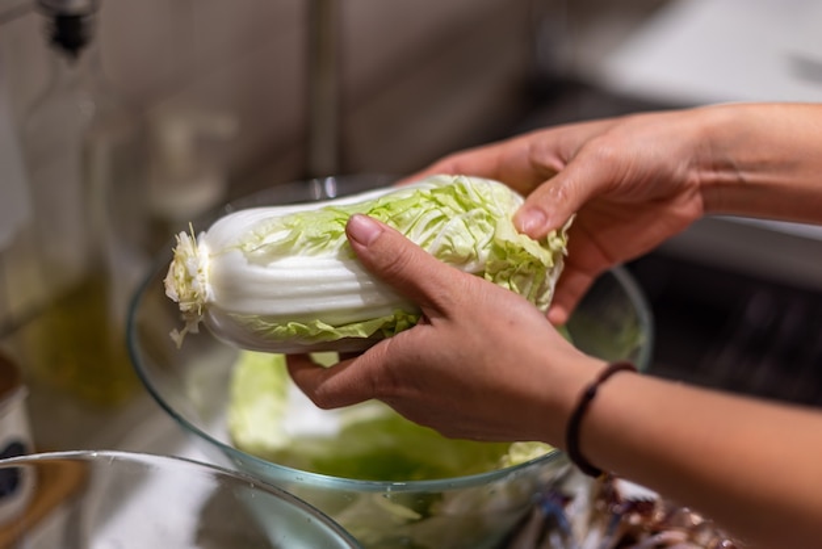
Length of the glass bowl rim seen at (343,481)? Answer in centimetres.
about 29.0cm
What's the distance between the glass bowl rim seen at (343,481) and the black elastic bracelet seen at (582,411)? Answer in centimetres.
about 15.7cm
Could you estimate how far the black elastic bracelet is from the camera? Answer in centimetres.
about 70.8cm
